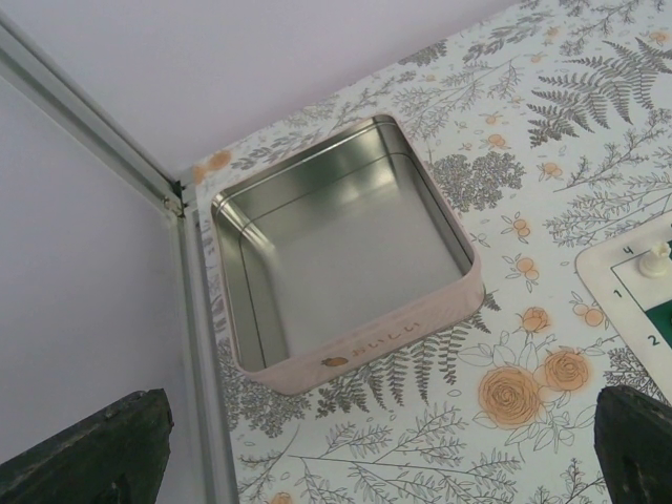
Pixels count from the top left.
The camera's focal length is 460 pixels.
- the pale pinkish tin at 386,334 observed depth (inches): 12.2
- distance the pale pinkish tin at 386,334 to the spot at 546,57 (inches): 12.8
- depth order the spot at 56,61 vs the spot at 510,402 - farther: spot at 56,61
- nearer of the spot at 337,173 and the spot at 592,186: spot at 592,186
